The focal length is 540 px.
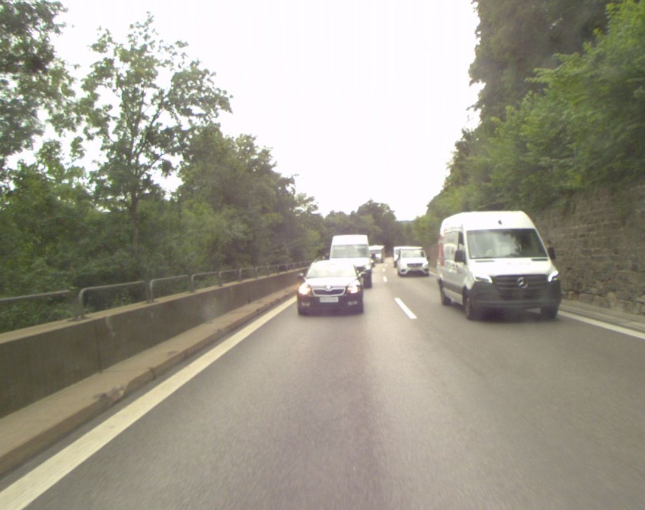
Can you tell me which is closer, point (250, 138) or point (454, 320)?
point (454, 320)

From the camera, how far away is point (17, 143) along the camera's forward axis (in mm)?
13020

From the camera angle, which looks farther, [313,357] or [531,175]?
[531,175]

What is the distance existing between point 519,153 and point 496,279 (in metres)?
7.85

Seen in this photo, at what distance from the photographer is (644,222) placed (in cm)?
1193

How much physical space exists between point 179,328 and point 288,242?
2062 inches

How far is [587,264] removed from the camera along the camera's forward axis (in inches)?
566

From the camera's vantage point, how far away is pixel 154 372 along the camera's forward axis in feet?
25.0

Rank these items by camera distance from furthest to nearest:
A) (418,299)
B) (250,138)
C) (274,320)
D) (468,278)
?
(250,138), (418,299), (274,320), (468,278)

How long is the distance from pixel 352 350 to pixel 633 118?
8677mm

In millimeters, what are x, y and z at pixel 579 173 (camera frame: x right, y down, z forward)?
(8039, -2531, 16763)

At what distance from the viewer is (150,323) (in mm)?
9095

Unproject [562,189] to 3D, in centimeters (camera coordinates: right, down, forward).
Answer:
(741, -202, 1650)

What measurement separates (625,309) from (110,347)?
10.5 meters

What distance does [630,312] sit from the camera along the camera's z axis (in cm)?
1158

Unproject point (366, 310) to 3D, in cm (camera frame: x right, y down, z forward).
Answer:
(129, 165, 1598)

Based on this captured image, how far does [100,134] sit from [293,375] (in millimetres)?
18607

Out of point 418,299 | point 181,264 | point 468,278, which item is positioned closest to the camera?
point 468,278

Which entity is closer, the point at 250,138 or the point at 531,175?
the point at 531,175

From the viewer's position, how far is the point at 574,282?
49.0 ft

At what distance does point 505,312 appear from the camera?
1387cm

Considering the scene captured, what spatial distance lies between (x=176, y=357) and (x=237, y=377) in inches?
56.1

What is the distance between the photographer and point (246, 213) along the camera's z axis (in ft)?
137
